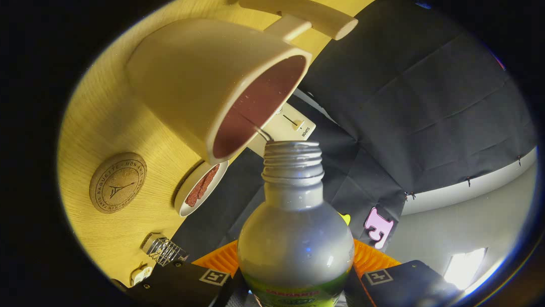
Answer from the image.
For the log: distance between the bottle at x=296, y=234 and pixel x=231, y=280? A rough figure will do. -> 5 centimeters
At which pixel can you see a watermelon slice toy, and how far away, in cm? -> There isn't a watermelon slice toy in this view.
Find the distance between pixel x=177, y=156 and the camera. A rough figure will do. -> 26 centimeters
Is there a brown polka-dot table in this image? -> no
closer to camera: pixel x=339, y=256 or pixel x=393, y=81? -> pixel x=339, y=256
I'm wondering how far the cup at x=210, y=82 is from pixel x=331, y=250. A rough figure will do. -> 9 centimeters
